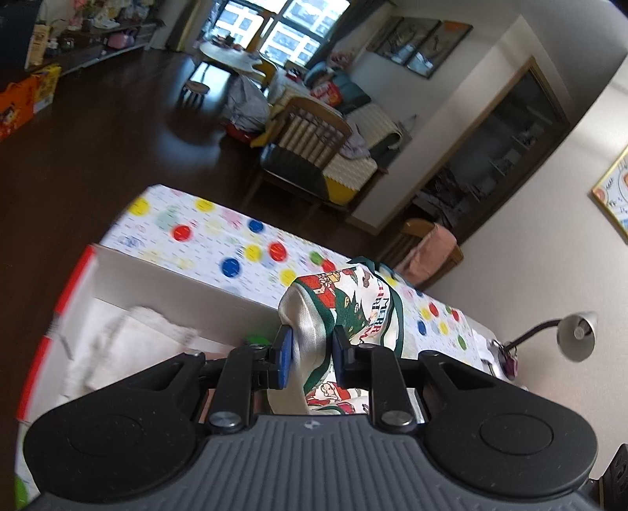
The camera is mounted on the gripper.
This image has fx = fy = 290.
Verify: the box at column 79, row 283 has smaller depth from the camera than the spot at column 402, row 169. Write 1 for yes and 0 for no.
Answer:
1
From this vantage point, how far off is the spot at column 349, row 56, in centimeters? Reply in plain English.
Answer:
The estimated depth of the spot at column 349, row 56 from the camera is 361 centimeters.
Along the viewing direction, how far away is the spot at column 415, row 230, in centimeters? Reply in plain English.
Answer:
The spot at column 415, row 230 lies at roughly 115 centimeters from the camera.
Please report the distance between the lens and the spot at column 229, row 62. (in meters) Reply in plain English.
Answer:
Looking through the camera, the spot at column 229, row 62 is about 2.40 meters away.
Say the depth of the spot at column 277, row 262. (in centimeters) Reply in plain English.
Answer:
The range from the camera to the spot at column 277, row 262 is 56 centimeters.
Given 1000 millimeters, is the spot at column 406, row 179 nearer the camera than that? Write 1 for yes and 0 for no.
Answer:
0
